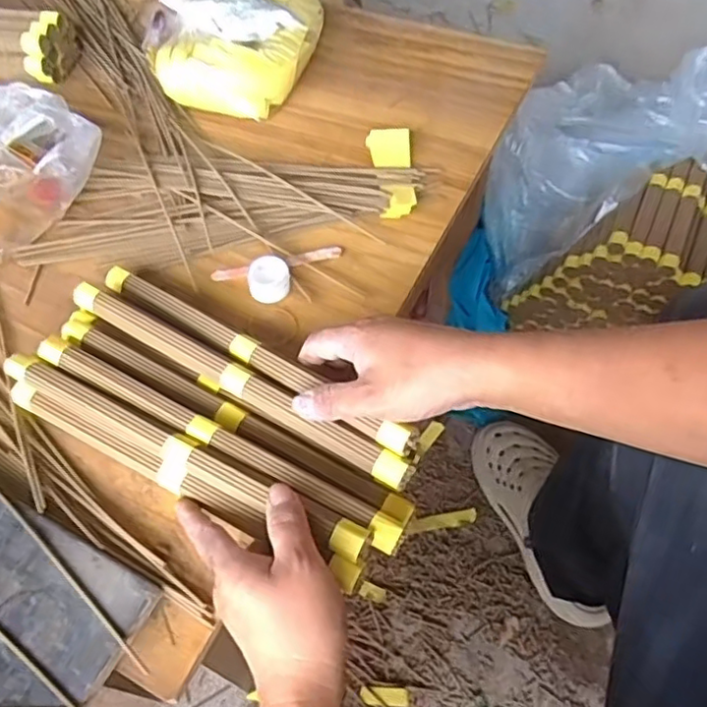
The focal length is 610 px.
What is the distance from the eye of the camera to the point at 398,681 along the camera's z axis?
74.8 cm

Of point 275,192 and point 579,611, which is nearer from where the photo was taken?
point 275,192

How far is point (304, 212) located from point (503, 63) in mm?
319

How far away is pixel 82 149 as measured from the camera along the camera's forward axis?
58.1cm

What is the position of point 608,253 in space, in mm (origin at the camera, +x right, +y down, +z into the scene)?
(316, -122, 820)

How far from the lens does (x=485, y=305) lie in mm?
925

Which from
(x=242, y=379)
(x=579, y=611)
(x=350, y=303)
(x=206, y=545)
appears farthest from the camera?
(x=579, y=611)

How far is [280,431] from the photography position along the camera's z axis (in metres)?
0.46

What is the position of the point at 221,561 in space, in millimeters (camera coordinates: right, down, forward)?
(-80, 126, 357)

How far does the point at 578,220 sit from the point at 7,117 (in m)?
0.68

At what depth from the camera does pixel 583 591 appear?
747 millimetres

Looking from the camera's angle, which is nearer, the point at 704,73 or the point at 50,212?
the point at 50,212

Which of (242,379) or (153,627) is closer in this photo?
(153,627)

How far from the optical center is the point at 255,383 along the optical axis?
1.501 feet

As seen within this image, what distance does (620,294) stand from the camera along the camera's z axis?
2.783ft

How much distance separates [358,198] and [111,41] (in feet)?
1.38

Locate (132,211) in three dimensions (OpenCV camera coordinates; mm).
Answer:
(-220, -139, 607)

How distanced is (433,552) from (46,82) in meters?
0.77

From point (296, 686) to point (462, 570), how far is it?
56.5 centimetres

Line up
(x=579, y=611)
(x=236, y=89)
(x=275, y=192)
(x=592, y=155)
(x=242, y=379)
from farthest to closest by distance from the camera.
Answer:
(x=592, y=155) → (x=579, y=611) → (x=236, y=89) → (x=275, y=192) → (x=242, y=379)

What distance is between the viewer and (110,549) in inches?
16.18

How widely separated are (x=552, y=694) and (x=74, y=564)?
0.62 meters

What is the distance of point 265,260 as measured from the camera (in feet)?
1.80
